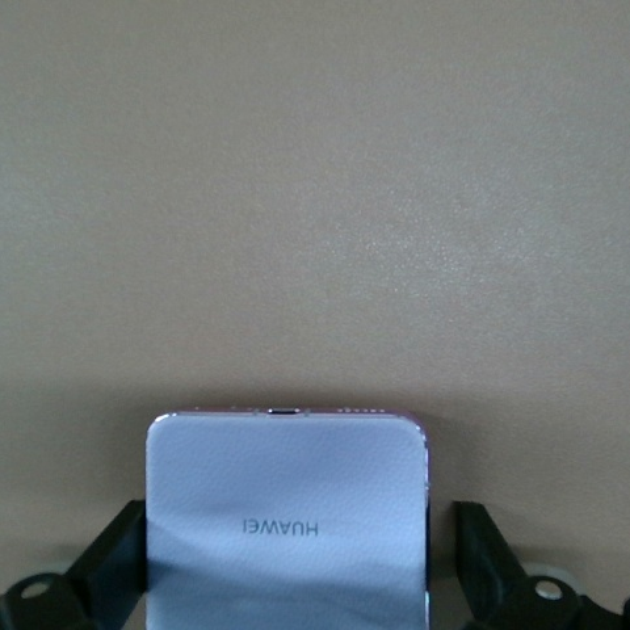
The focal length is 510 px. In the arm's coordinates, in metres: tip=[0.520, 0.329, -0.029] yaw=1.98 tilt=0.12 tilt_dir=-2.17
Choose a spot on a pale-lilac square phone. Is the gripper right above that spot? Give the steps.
Pale-lilac square phone: at (285, 524)
Spot straight below the gripper: (306, 513)
Offset right in the image ≈ -0.001 m
Offset up in the image ≈ 0.011 m (as if seen from straight overhead; perspective puts the point's pixel below the landing spot)
Image right, in the arm's axes = (cos(yaw), sin(yaw)) = (cos(1.98), sin(1.98)) = (-0.398, 0.917)
Image up, in the arm's axes = (-sin(yaw), cos(yaw)) = (-0.917, -0.398)
Move = offset right · image right + offset up · image up = -0.001 · (-0.398, 0.917) + 0.011 · (-0.917, -0.398) = (-0.010, -0.005) m
New position = tip + move = (0.520, 0.329) + (-0.010, -0.005) = (0.510, 0.324) m
Distance to move = √((-0.010)² + (-0.005)²) = 0.011 m
Lined up (within 0.02 m)? 0.011 < 0.02, so yes
